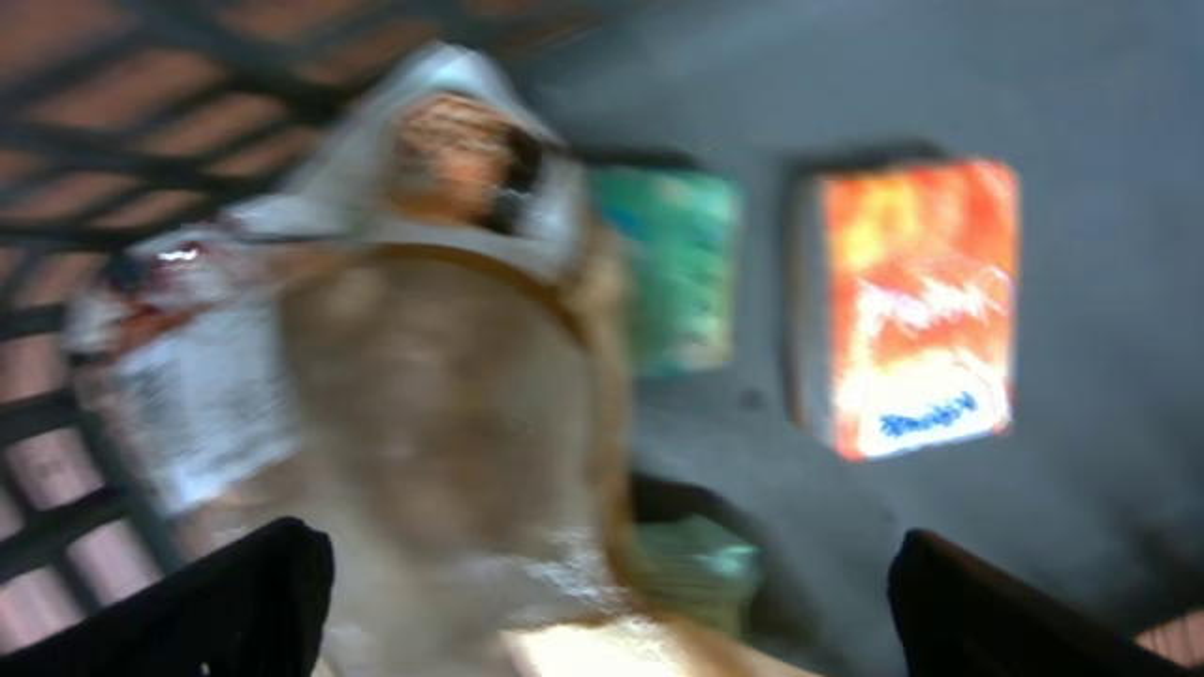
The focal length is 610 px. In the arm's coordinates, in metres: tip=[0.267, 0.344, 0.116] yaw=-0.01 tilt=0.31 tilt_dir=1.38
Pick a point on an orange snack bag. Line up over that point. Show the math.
Orange snack bag: pixel (922, 222)
Spot straight below the gripper: (592, 491)
Offset right in the picture ≈ 0.086 m
Offset up in the picture ≈ 0.055 m
Picture right, in the arm's axes = (cos(yaw), sin(yaw)) = (cos(-0.01), sin(-0.01)) = (1.000, -0.010)
Picture up, in the arm's axes = (-sin(yaw), cos(yaw)) = (0.010, 1.000)
Move = offset right × picture right + offset up × picture up = 0.086 × (1.000, -0.010) + 0.055 × (0.010, 1.000) = (0.087, 0.054) m
Target = tip + move = (0.267, 0.344) + (0.087, 0.054) = (0.354, 0.398) m
Distance to move = √(0.087² + 0.054²) = 0.102 m
Lined up already (within 0.02 m)? 0.102 ≥ 0.02, so no
